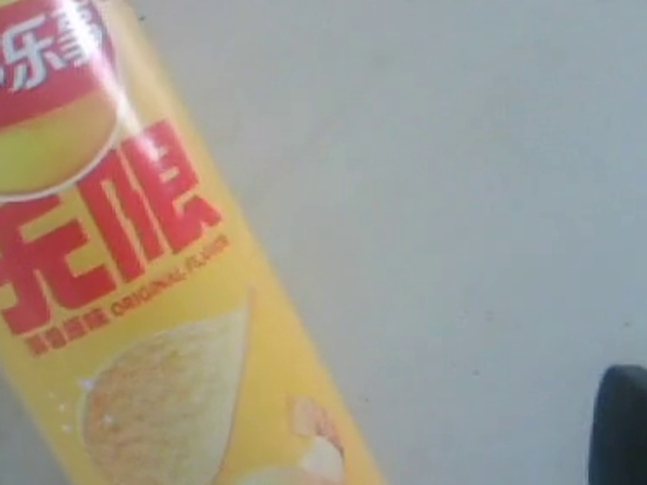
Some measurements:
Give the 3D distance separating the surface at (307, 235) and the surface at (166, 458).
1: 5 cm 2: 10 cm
2
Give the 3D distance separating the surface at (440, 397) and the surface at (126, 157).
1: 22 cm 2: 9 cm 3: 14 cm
3
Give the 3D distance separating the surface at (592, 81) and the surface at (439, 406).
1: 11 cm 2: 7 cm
1
